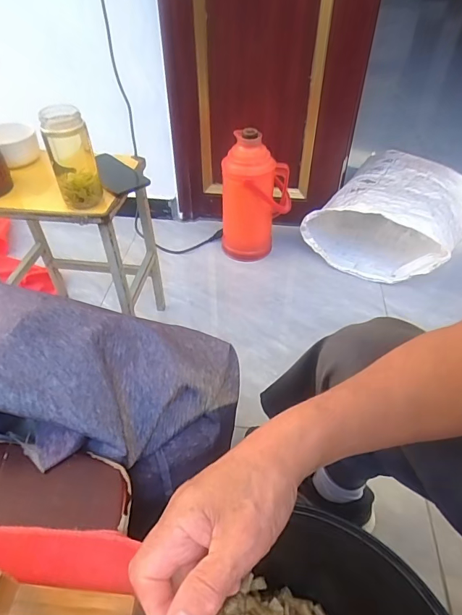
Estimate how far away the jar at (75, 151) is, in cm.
65.5
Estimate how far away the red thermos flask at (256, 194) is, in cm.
122.9
